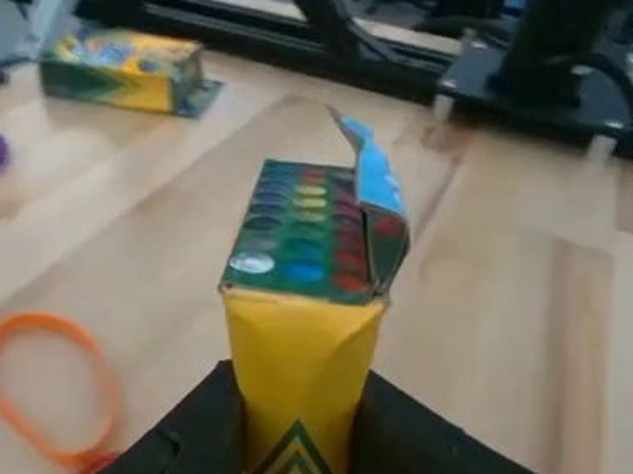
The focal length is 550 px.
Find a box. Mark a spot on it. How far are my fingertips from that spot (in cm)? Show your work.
Where the fingertips would meet: pixel (300, 383), depth ≈ 10.9 cm
Box: pixel (122, 68), depth ≈ 37.5 cm
Ahead = object depth - fingertip depth = 37.5 - 10.9 = 26.6 cm
Right of the fingertips ≈ -9.6 cm
Down from the fingertips ≈ -17.0 cm
Distance = √(ahead² + right² + down²) = √(26.6² + (-9.6)² + (-17.0)²) = 33.0 cm
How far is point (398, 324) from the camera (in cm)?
23.6
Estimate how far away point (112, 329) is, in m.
0.223
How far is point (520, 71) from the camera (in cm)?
38.3
